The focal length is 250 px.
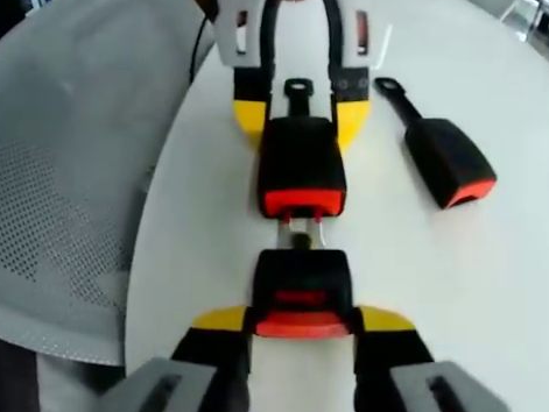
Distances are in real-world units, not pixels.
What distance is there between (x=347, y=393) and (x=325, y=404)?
13 mm

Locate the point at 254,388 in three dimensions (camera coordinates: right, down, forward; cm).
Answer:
(-1.3, 9.8, 10.7)

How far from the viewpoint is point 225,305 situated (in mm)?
131

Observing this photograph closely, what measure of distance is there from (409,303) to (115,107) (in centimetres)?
26.8

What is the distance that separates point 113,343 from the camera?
12.2cm

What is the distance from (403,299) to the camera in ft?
0.400

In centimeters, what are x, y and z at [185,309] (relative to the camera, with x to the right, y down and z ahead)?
(-5.3, 6.1, 13.1)

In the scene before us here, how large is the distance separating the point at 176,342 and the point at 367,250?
12.7 centimetres

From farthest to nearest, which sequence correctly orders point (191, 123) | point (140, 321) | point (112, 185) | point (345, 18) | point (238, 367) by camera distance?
1. point (191, 123)
2. point (112, 185)
3. point (140, 321)
4. point (345, 18)
5. point (238, 367)

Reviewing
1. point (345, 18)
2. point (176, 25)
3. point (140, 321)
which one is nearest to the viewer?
point (345, 18)

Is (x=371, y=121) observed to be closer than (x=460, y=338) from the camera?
No

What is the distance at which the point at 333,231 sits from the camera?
0.483 ft

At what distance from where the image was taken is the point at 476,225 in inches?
5.38

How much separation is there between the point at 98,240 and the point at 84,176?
4.8 centimetres

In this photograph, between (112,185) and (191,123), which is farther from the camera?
(191,123)

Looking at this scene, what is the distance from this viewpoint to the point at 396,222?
14.5cm

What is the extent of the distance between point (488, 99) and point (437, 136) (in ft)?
0.641

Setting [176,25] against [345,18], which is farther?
[176,25]

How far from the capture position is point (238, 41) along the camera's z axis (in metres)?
0.113

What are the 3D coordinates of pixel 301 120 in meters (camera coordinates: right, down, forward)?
(0.018, -0.058, 0.159)

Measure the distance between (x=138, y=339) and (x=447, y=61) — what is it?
1.547 feet

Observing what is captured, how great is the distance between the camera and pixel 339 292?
0.355 feet

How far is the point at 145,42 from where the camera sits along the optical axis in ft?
0.647
